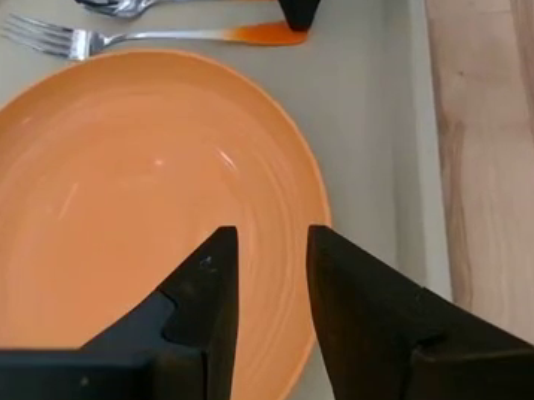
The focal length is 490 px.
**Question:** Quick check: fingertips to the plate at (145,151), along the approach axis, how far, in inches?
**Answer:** 7.9 in

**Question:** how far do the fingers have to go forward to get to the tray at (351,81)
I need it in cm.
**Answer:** 20.6 cm

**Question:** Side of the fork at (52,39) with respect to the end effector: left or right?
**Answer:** left

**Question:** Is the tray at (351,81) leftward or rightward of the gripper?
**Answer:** right

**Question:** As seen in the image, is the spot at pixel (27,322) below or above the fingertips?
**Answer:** below

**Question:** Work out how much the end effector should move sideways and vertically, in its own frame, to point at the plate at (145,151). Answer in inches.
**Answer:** left 2.5 in, down 1.6 in

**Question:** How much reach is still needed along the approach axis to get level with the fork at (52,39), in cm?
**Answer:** 29.7 cm

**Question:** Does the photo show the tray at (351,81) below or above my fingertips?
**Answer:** above

